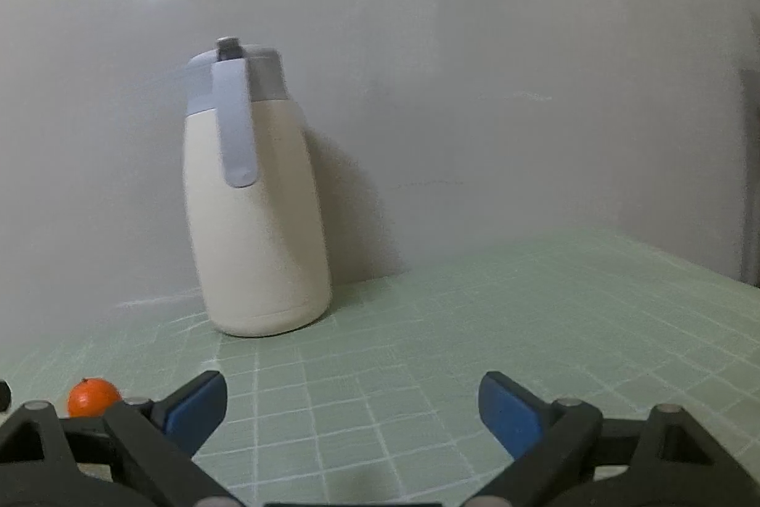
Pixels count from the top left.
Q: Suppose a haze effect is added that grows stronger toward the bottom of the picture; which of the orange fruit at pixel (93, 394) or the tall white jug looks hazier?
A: The orange fruit.
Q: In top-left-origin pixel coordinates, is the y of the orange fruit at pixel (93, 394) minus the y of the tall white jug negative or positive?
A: Positive.
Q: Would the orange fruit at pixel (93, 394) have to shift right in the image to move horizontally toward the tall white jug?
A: Yes.
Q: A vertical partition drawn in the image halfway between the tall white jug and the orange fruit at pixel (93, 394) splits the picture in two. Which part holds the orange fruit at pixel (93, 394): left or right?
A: Left.
